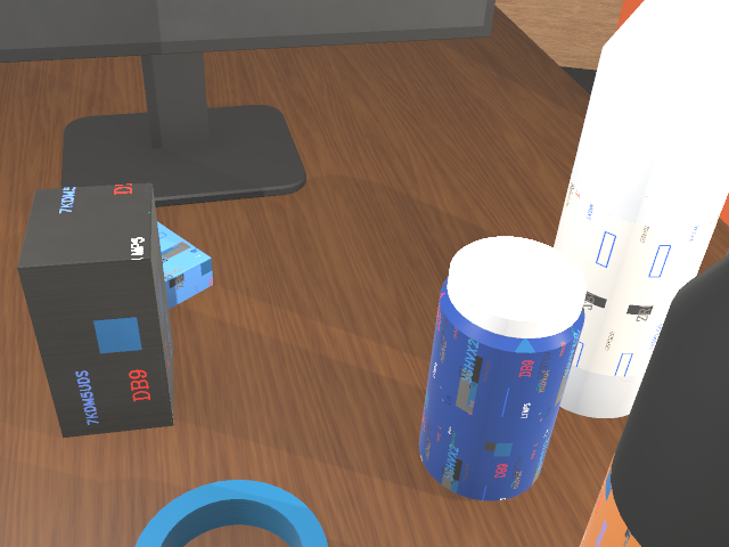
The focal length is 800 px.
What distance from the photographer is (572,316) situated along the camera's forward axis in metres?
0.401

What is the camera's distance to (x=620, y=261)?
462 mm

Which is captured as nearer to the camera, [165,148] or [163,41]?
[163,41]

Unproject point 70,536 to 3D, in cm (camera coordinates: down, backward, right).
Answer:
(14.7, -44.7, -16.5)

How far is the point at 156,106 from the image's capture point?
0.746 meters

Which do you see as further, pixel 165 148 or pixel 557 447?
pixel 165 148

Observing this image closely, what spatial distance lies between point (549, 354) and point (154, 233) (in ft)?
0.779

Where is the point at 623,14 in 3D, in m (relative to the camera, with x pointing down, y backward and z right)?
(-0.418, -1.290, 0.418)

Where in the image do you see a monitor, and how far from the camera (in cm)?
(177, 88), 74.0 cm

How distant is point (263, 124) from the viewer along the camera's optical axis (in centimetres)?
82.1

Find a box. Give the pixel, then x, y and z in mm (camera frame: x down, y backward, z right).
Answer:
[100, 307], at (19, -444, -146)

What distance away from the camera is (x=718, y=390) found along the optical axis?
233 millimetres

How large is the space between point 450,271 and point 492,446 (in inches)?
4.05

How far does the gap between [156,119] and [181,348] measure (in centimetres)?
27.8

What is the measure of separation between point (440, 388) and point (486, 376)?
3.9 centimetres

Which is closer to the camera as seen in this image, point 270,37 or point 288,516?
point 288,516

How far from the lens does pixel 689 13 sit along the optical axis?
39.2 centimetres

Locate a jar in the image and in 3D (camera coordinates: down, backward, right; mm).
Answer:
(499, 365), at (47, -406, 69)

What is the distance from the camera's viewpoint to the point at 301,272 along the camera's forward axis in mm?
646

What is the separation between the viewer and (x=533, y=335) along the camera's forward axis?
397 mm
